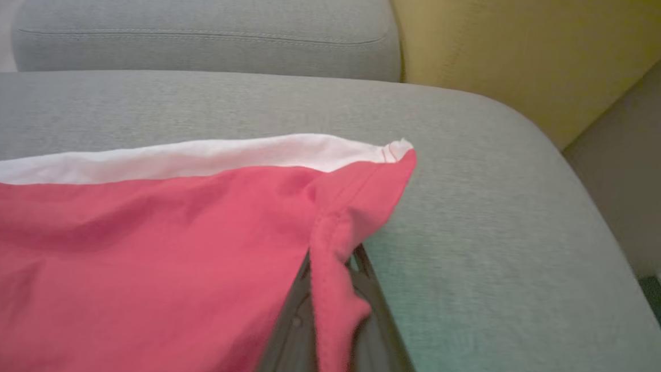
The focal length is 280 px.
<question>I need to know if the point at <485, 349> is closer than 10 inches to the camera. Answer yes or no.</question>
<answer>yes</answer>
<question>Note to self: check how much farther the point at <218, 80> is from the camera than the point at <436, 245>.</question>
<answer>3.8 inches</answer>
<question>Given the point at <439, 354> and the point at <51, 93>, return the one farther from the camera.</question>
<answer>the point at <51, 93></answer>
